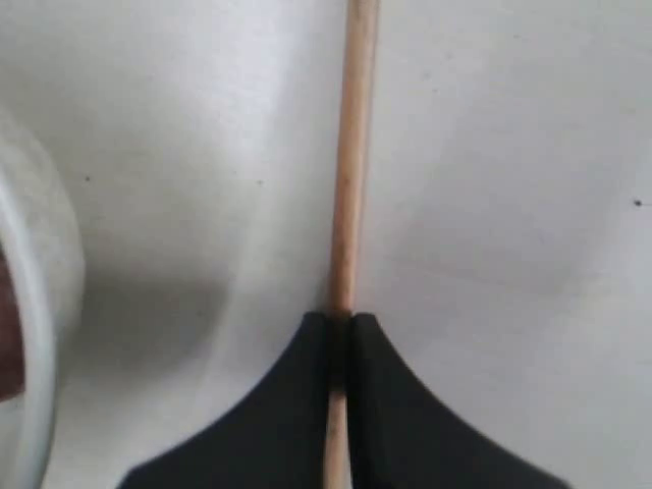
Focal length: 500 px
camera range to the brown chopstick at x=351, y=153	11.5 centimetres
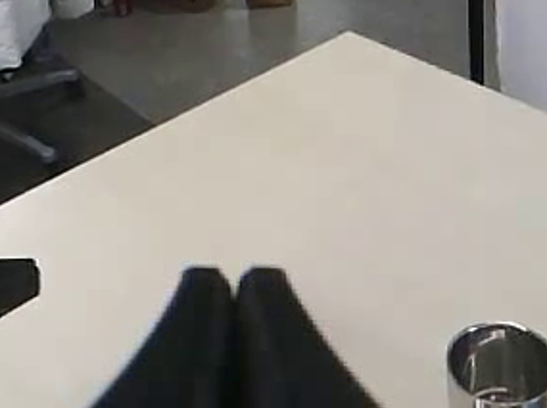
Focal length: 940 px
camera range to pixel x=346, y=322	76.1 centimetres
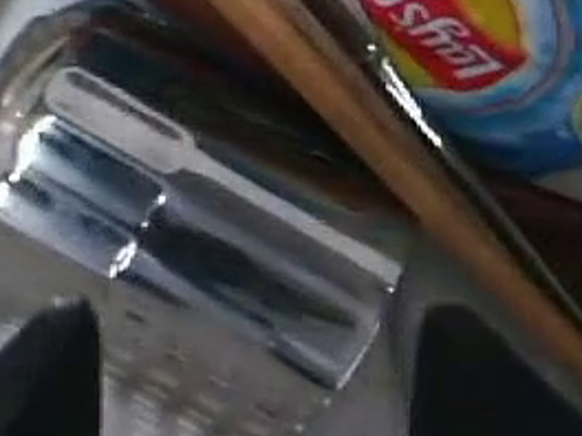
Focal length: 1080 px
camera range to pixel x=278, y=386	20.0 centimetres
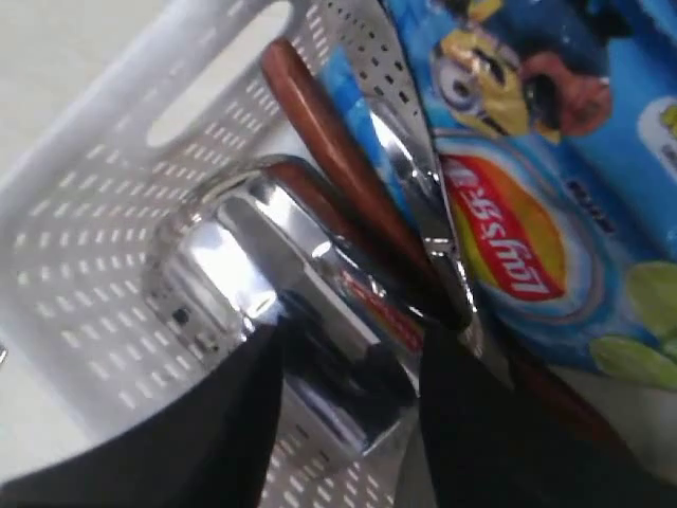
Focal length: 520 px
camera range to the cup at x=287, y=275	12.4 centimetres
